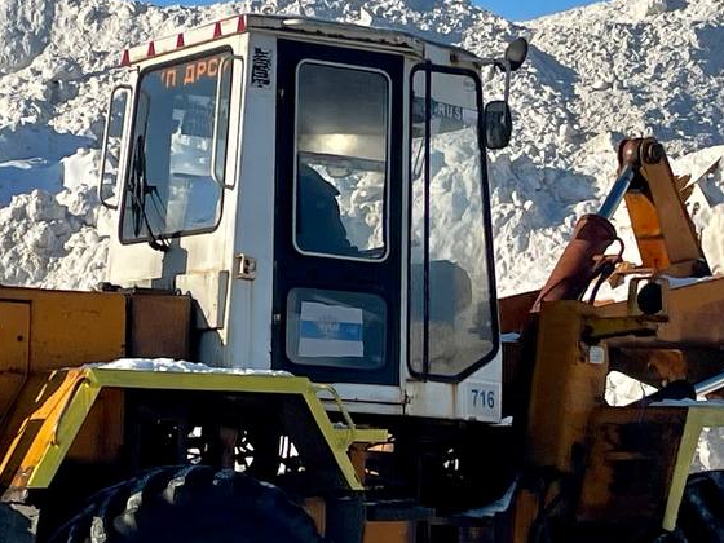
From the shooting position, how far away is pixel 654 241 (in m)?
10.4

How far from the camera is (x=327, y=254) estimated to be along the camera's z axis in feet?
27.4

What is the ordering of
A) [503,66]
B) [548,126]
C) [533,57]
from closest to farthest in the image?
1. [503,66]
2. [548,126]
3. [533,57]

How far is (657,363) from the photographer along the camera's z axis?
10232 millimetres

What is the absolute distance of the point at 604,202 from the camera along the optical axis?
10.3 meters

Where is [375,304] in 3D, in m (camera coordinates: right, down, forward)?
(0.06, 0.14, 8.48)

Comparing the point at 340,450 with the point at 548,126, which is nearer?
the point at 340,450

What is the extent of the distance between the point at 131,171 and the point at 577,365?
7.39ft

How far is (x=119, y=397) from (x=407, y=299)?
137cm

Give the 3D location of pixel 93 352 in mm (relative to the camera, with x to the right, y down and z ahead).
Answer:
(-1054, 318, 8012)

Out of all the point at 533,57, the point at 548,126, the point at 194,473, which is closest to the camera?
the point at 194,473

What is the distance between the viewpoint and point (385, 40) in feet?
28.3

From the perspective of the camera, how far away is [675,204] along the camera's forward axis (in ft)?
34.1

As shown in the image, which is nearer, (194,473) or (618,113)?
(194,473)

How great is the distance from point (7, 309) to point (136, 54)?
61.2 inches

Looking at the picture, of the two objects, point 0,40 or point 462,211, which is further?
point 0,40

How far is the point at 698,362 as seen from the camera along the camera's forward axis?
10158 mm

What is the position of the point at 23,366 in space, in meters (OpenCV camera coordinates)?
(-1.30, 0.37, 7.87)

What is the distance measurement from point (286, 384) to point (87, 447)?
31.5 inches

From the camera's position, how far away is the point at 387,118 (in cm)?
863

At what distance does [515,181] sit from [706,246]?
1194 cm

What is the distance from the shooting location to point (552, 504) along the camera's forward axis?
9.31 m

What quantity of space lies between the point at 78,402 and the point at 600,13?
33.3m
